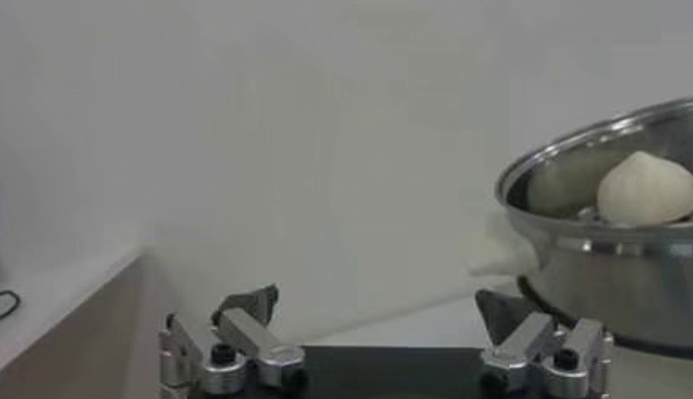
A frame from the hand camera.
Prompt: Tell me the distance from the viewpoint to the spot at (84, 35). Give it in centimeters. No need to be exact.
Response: ~66 centimeters

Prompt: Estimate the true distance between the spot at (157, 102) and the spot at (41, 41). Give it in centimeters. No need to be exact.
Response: ~17 centimeters

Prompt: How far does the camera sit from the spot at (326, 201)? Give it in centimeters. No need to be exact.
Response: ~70 centimeters

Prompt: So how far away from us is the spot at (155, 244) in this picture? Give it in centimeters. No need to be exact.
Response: ~72 centimeters

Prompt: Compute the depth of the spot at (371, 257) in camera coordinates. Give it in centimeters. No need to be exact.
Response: ~71 centimeters

